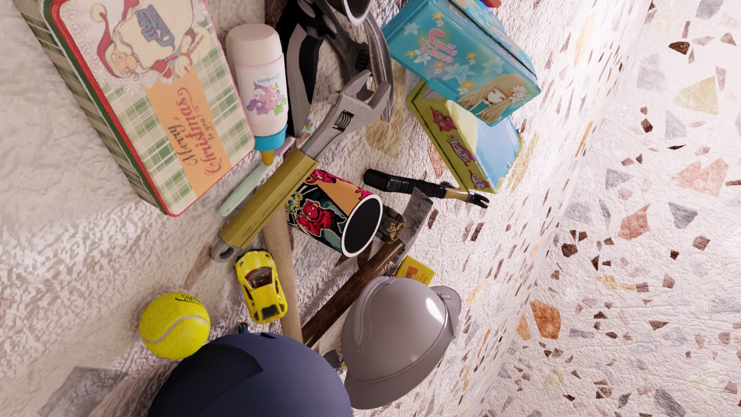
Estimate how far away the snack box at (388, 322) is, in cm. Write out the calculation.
Opposite edges: (343, 326), (445, 326)
Physical size ≈ 18.7 cm
Apparent size = 445 - 343 = 102 px
Focal length ≈ 530 px
Distance from the camera = focal length × physical size / apparent size = 530 × 18.7 / 102 = 97.2 cm
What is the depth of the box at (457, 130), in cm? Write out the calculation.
Opposite edges: (406, 102), (519, 151)
Physical size ≈ 20.0 cm
Apparent size = √((519 - 406)² + (151 - 102)²) = 123 px
Distance from the camera = focal length × physical size / apparent size = 530 × 20.0 / 123 = 86.2 cm
